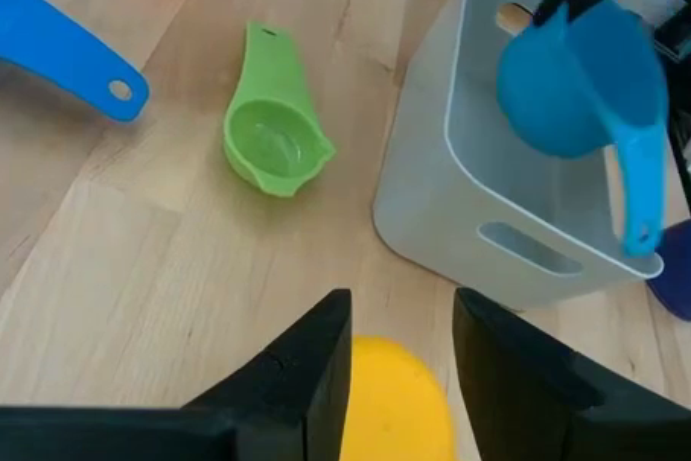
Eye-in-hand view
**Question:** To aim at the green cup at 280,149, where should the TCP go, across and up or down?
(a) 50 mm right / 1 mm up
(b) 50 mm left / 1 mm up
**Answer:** b

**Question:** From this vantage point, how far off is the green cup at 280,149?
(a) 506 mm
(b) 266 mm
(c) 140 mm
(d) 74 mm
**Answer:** b

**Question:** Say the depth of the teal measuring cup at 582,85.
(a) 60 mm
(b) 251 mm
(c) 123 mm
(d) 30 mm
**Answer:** b

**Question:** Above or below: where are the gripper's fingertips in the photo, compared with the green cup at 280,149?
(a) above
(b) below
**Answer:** b

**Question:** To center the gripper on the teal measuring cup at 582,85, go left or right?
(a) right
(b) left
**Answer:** a

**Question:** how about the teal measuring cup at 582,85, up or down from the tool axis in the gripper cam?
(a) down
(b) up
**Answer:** b

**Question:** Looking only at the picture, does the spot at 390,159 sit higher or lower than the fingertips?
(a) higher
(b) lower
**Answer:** a

